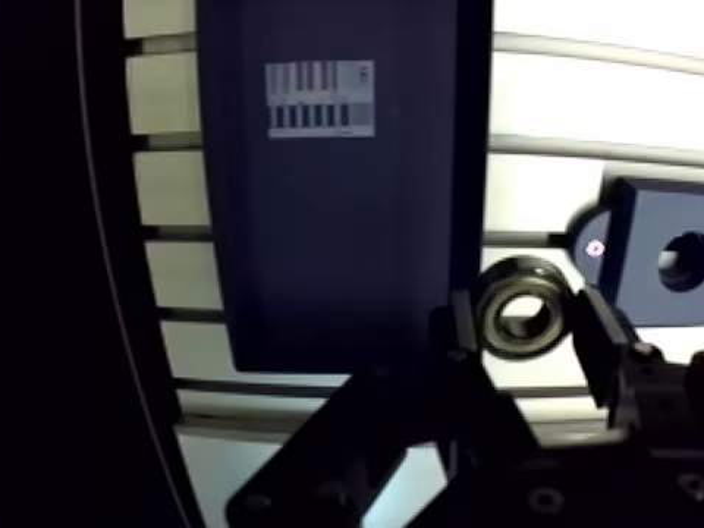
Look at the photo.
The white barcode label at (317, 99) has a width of 0.036 m.
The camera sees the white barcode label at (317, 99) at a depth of 0.247 m.
